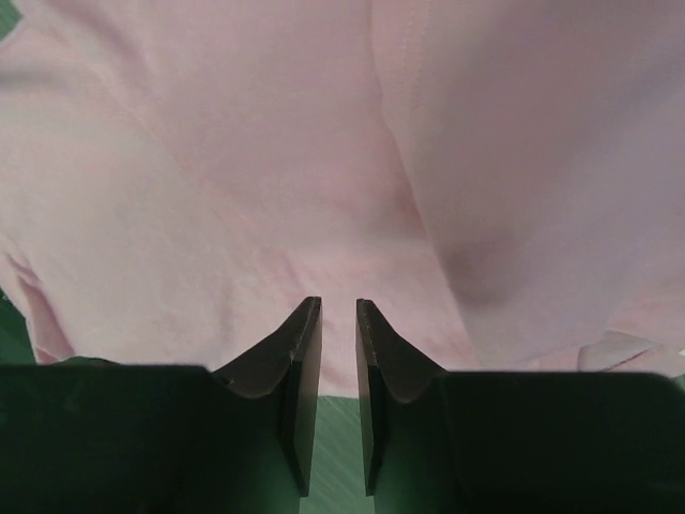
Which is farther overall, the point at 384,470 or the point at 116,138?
the point at 116,138

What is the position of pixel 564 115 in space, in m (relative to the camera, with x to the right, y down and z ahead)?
(0.073, -0.047, 0.138)

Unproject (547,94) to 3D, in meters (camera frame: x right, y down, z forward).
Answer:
(0.066, -0.053, 0.136)

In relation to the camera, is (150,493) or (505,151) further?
(505,151)

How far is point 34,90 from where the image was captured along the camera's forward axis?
169 millimetres

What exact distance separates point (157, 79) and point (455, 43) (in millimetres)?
109

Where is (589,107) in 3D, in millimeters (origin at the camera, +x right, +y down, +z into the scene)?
(80, -49, 136)

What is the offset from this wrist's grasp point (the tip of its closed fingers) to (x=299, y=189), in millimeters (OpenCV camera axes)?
(-16, -46, 23)

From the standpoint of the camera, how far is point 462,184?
0.520 ft

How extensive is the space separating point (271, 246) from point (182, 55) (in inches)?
3.30

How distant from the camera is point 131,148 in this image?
0.177 metres

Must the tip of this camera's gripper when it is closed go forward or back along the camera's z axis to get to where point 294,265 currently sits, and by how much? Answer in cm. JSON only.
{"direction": "forward", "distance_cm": 4.5}

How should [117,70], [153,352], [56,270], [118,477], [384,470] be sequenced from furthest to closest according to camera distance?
[153,352] → [56,270] → [117,70] → [384,470] → [118,477]

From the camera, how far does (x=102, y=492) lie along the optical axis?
29mm

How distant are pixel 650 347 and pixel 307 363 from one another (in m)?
0.164

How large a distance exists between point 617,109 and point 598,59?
0.018 metres

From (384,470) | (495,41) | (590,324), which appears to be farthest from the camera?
(590,324)

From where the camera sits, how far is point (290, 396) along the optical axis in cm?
7.5

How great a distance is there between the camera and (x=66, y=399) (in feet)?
0.109

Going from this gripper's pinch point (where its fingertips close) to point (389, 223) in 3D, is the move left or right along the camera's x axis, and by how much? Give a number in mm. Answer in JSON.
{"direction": "right", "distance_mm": 21}

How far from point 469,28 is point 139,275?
19.0cm

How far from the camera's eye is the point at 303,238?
18.6cm

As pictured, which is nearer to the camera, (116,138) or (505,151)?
(505,151)

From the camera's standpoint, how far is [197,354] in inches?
9.68

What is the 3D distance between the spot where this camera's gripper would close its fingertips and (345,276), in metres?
0.045

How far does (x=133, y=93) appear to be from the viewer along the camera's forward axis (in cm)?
16.2

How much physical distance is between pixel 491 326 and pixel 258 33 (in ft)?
0.501
